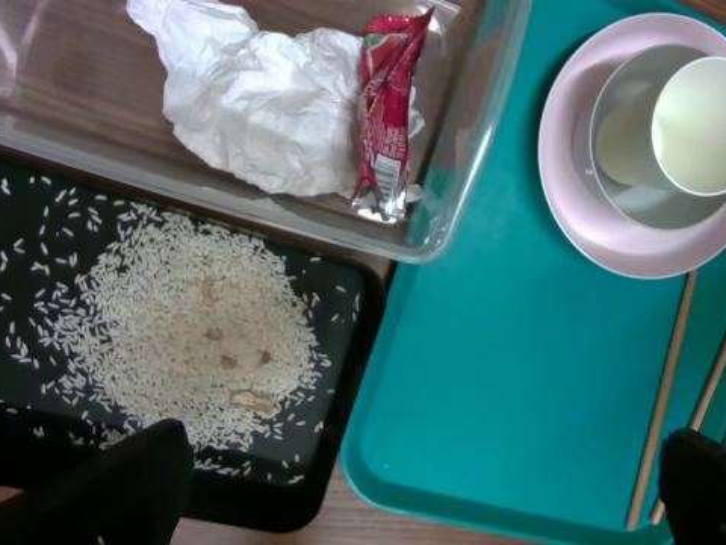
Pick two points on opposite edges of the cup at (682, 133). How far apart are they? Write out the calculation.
Physical size ≈ 7.2 cm
Endpoints: (674, 191), (694, 59)
Apparent size = √((694 - 674)² + (191 - 59)²) = 134 px
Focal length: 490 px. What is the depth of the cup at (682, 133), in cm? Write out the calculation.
Distance = focal length · physical size / apparent size = 490 · 7.2 / 134 = 26.3 cm
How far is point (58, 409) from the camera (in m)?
0.322
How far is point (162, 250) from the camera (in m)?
0.320
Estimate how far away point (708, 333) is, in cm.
40.5
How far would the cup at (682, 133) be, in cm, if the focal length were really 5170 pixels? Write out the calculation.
Distance = focal length · physical size / apparent size = 5170 · 7.2 / 134 = 277.8 cm
